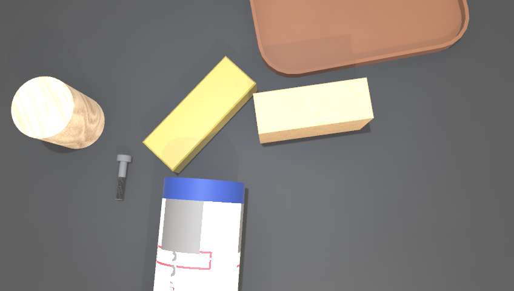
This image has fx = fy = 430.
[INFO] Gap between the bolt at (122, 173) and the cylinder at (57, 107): 24 millimetres
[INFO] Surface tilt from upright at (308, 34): 90°
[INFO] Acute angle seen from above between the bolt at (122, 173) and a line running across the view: 85°
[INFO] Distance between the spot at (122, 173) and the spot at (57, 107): 74 millimetres
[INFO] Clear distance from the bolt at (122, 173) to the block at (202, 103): 17 millimetres
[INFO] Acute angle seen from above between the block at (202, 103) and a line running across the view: 47°
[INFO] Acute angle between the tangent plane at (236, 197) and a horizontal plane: 60°
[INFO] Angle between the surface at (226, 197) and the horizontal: 40°
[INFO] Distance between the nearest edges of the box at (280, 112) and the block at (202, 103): 9 millimetres
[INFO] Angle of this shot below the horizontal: 82°
